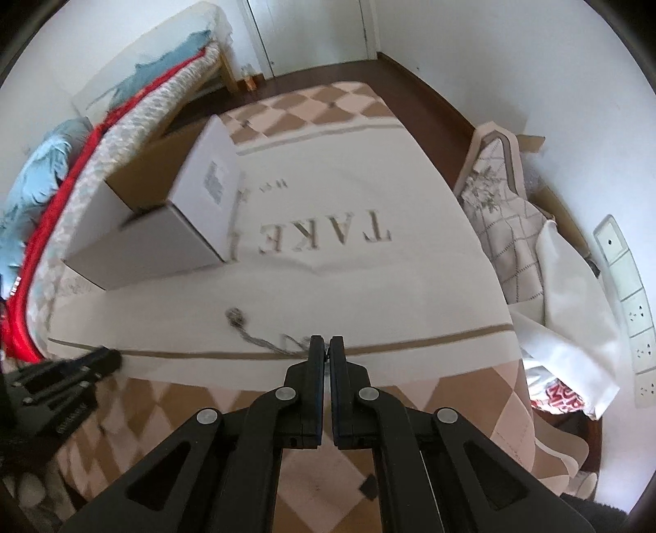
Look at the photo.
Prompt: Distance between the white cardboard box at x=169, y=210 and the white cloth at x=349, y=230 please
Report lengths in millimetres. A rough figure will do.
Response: 124 mm

